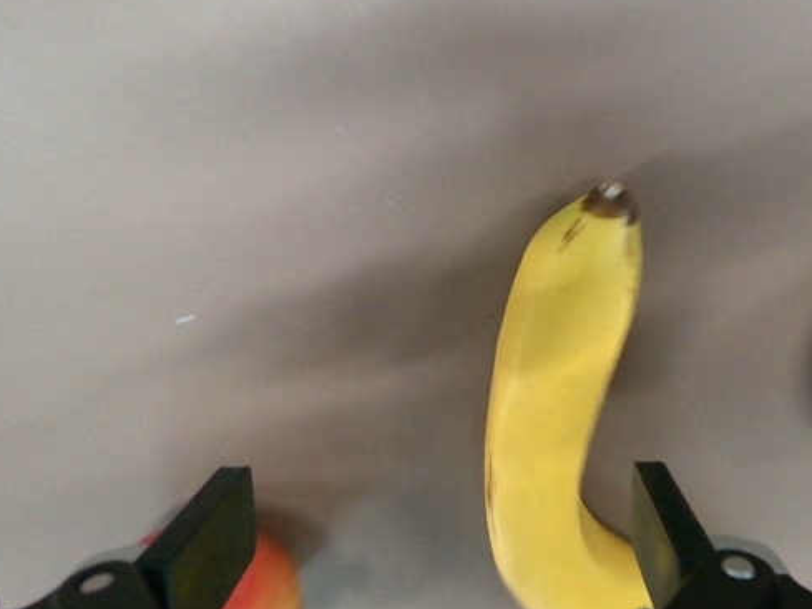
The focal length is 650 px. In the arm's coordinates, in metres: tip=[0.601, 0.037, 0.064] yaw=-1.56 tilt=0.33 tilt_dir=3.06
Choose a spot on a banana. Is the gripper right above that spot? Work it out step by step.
Banana: at (572, 573)
Where the gripper would land: (462, 335)
Error right in the picture ≈ 0.037 m
Error up in the picture ≈ -0.076 m
Picture right, in the arm's axes = (cos(yaw), sin(yaw)) = (cos(-1.56), sin(-1.56)) = (0.011, -1.000)
Picture up, in the arm's axes = (-sin(yaw), cos(yaw)) = (1.000, 0.011)
Move = error right × picture right + error up × picture up = 0.037 × (0.011, -1.000) + (-0.076) × (1.000, 0.011) = (-0.076, -0.038) m
New position = tip + move = (0.601, 0.037) + (-0.076, -0.038) = (0.525, -0.001) m
Distance to move = √((-0.076)² + (-0.038)²) = 0.085 m
Lined up (within 0.02 m)? 0.085 ≥ 0.02, so no
